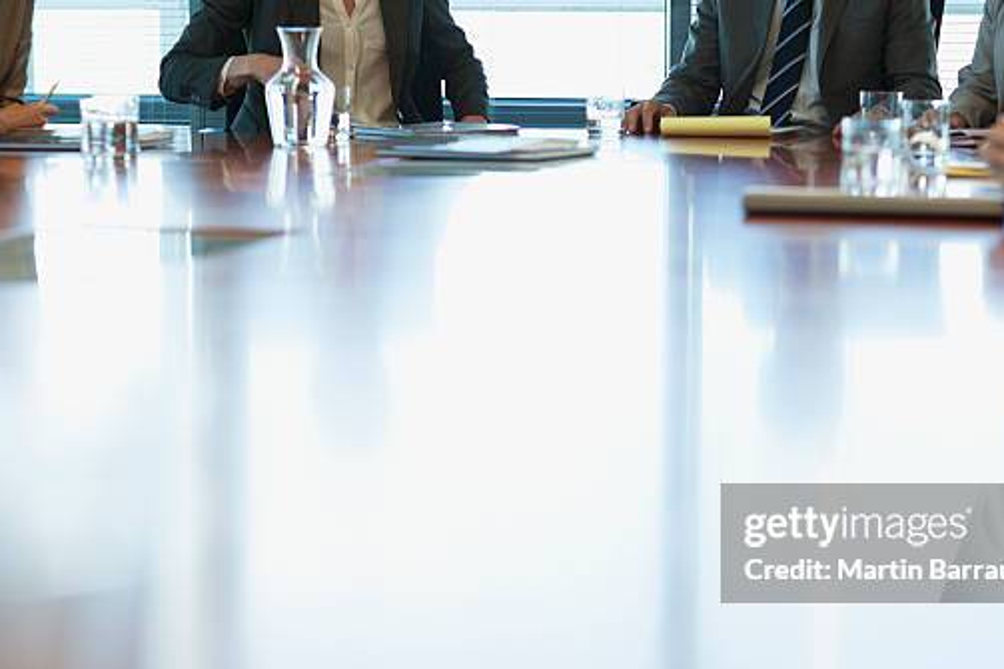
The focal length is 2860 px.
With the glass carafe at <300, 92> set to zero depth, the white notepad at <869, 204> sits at -1.48 m.
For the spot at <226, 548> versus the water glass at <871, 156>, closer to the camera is the spot at <226, 548>.
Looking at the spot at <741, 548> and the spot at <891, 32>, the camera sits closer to the spot at <741, 548>.
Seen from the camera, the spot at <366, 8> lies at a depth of 6.90 m.
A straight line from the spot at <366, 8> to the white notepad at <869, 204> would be 3.68 m long.
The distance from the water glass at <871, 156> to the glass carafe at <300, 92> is 1.50 m.
